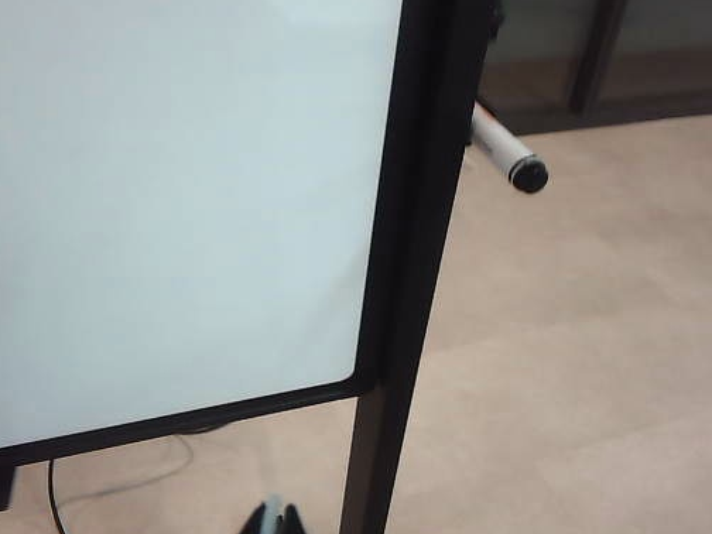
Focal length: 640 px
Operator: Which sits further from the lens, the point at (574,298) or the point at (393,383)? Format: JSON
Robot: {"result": "point at (574,298)"}
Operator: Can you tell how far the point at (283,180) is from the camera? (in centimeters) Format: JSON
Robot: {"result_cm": 30.6}
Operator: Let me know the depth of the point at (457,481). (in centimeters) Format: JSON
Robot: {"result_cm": 118.0}
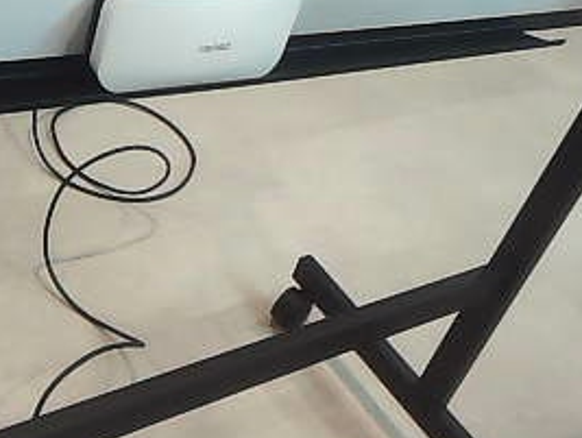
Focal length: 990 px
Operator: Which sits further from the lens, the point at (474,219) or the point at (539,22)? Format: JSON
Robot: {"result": "point at (474,219)"}
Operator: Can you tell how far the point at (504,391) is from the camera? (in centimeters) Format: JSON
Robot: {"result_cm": 148.2}
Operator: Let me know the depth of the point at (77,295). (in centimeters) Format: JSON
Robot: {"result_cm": 136.4}
